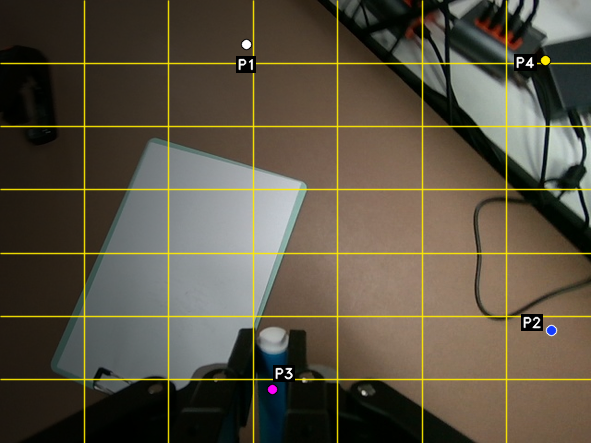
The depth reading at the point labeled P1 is 485mm.
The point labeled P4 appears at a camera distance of 406mm.
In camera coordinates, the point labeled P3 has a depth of 151mm.
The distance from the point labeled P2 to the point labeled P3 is 349mm.
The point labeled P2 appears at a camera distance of 365mm.
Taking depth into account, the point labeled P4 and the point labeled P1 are 368mm apart.
